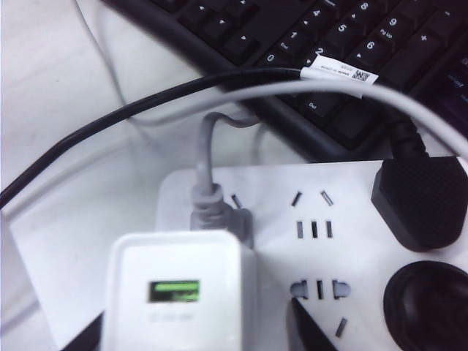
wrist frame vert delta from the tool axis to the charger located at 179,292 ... up 0.02 m
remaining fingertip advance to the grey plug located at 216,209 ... 0.03 m
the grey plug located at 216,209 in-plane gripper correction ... right 0.00 m and up 0.01 m
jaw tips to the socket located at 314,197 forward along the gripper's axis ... 0.06 m
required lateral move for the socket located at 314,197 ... right
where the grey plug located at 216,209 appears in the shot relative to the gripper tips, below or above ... above
